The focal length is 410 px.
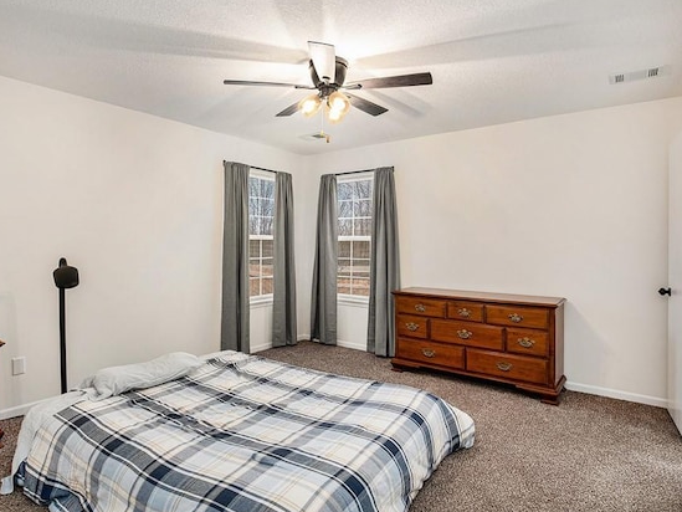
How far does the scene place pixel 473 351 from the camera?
4.03 m

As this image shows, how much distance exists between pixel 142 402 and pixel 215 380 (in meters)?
0.48

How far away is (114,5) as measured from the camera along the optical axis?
2.10 m

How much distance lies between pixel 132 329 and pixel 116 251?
756mm

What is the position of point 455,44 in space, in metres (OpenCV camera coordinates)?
(0.72, -1.33, 2.59)

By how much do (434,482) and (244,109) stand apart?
333 cm

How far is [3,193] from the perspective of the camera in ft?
9.95

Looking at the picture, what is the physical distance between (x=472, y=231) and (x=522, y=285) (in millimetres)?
748

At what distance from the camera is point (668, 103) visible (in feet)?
11.7

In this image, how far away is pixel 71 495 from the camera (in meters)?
2.00

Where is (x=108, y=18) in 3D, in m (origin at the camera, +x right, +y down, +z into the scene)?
(-1.29, -1.32, 2.22)

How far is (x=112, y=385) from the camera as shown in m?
2.46

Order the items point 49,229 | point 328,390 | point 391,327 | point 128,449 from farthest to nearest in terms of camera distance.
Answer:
point 391,327 > point 49,229 > point 328,390 > point 128,449

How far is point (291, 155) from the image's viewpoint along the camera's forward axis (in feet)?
18.4

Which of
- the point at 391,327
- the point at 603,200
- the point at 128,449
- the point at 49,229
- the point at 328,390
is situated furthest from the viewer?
the point at 391,327

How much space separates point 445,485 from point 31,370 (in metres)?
3.17

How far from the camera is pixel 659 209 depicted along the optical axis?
3648mm

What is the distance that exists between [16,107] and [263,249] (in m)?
2.93

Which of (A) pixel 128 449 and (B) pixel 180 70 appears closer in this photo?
(A) pixel 128 449

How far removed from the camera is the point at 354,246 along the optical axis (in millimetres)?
5513

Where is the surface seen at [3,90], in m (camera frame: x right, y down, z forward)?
(-2.56, -1.26, 3.00)

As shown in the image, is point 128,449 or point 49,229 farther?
point 49,229

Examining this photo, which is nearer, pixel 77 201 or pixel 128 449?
pixel 128 449
